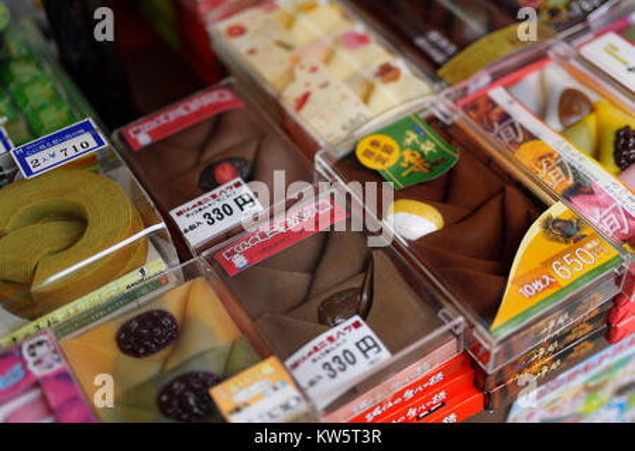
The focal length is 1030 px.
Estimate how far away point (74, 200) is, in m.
0.520
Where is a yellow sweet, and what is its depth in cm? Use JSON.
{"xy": [171, 358], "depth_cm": 48.5}
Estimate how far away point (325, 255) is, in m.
0.526
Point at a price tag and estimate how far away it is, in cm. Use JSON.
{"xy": [336, 360], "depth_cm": 48.1}
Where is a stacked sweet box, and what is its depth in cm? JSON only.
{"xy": [483, 238], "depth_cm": 52.9}
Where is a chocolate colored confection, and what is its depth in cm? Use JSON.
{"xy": [322, 285], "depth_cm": 51.4}
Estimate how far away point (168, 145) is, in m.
0.587
